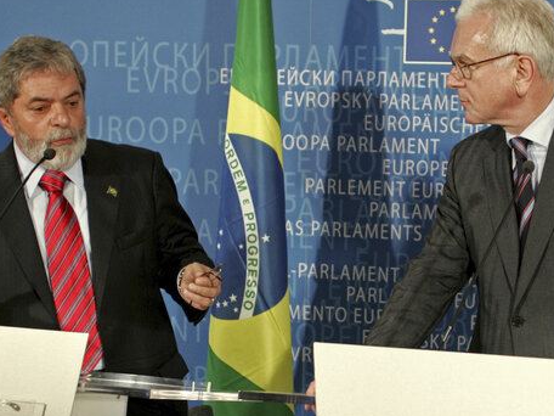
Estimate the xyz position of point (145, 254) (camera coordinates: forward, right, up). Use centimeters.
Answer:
(259, -40, -14)

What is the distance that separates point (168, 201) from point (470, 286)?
1.03 metres

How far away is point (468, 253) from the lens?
2.42m

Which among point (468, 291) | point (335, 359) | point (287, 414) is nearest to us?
point (335, 359)

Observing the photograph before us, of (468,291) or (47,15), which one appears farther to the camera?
(47,15)

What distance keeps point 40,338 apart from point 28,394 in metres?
0.11

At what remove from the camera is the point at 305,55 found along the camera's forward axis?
381 centimetres

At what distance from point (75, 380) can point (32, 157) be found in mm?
1129

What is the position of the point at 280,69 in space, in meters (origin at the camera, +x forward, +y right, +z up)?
(3.84, 0.02, 0.63)

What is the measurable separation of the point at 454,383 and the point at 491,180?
1078 mm

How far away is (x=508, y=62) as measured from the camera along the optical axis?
2.27 meters

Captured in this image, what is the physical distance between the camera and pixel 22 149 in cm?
257

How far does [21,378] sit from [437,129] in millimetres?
2493

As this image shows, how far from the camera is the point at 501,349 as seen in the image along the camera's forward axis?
7.38 ft

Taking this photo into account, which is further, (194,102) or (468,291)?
(194,102)

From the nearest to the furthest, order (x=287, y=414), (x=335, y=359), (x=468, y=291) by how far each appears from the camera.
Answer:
(x=335, y=359) → (x=468, y=291) → (x=287, y=414)

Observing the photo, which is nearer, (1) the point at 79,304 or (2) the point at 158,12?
(1) the point at 79,304

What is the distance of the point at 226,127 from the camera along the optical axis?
367 centimetres

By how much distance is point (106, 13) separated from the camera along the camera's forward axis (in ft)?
13.1

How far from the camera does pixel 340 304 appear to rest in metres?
3.81

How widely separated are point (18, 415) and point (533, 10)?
5.43 ft

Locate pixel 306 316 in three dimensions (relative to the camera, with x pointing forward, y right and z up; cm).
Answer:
(384, 14, -50)

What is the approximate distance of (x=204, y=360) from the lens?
3966mm
